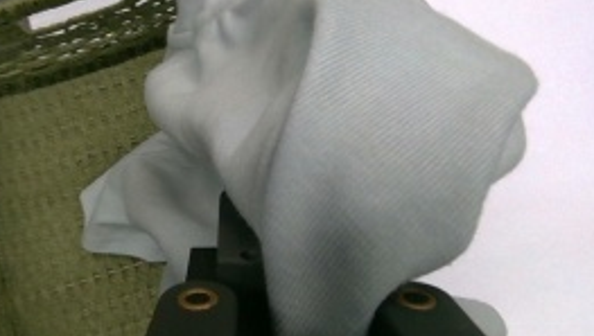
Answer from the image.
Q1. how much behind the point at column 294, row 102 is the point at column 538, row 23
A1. Measured from the camera, the point at column 538, row 23 sits behind the point at column 294, row 102 by 15 in.

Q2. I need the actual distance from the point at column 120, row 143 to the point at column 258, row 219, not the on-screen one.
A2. Straight-line distance, the point at column 120, row 143 to the point at column 258, row 219: 14 in.

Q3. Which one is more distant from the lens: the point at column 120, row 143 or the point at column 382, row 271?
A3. Depth comparison of the point at column 120, row 143 and the point at column 382, row 271: the farther is the point at column 120, row 143.

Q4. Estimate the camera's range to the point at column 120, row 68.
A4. The camera sees the point at column 120, row 68 at a depth of 16 in.

